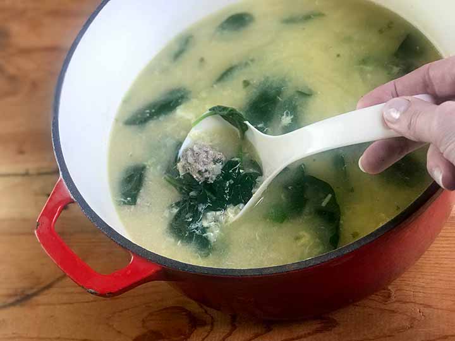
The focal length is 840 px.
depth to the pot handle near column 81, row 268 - 57.5 centimeters
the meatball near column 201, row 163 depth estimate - 65.6 centimeters
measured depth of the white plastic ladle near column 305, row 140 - 60.2 centimeters
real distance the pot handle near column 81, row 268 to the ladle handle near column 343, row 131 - 20.1 centimeters
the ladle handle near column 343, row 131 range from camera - 57.3 centimeters
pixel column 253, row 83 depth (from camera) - 73.7 centimeters
